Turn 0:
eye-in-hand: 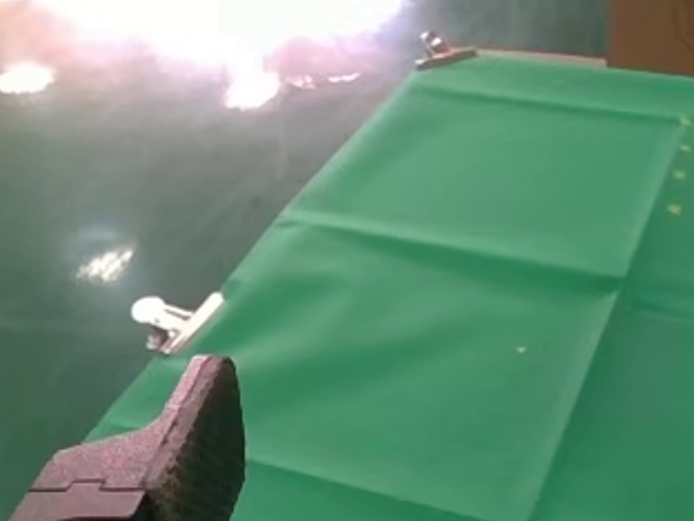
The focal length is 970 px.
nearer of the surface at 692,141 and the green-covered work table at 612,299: The green-covered work table at 612,299.
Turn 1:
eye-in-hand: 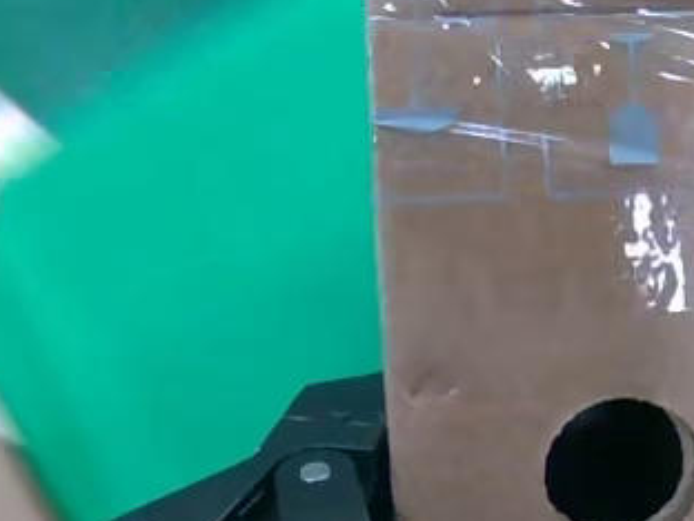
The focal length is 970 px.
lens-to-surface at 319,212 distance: 514 mm.
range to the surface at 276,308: 509 mm.
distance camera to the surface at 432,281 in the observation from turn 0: 787 mm.
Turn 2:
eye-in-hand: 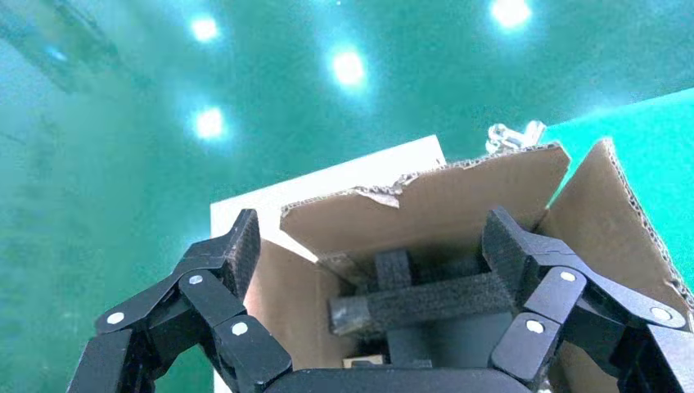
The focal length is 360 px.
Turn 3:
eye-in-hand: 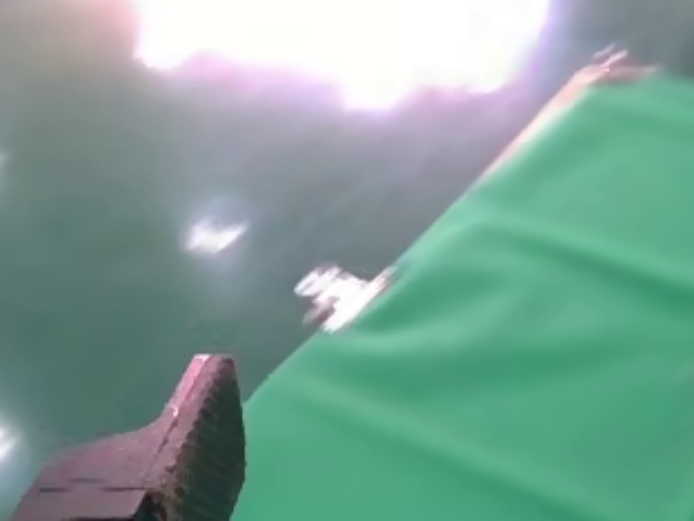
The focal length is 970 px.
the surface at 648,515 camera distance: 601 mm.
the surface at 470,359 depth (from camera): 719 mm.
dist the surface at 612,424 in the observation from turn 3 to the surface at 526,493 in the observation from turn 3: 92 mm.
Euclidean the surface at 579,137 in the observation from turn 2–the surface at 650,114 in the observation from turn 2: 79 mm.
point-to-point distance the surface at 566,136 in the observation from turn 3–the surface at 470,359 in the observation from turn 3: 330 mm.
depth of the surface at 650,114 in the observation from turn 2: 423 mm.
